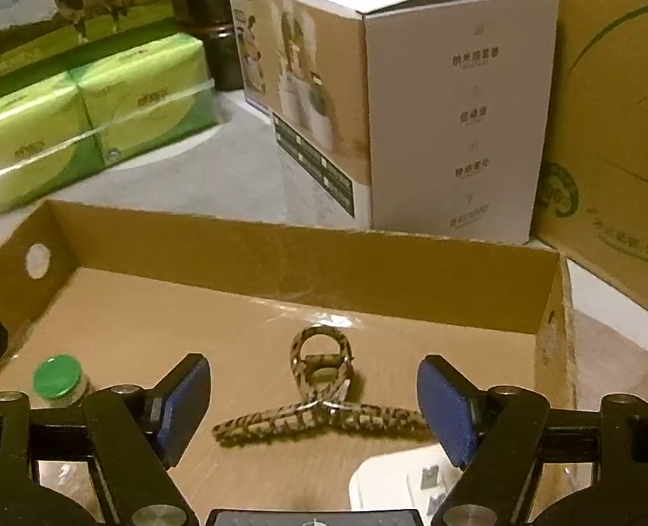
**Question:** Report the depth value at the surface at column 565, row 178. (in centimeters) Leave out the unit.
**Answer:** 31.4

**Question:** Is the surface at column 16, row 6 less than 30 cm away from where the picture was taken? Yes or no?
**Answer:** No

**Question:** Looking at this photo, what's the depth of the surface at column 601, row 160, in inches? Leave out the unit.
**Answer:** 11.1

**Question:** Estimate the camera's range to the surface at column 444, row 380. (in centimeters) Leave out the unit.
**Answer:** 11.0

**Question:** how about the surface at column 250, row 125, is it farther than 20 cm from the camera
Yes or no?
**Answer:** Yes

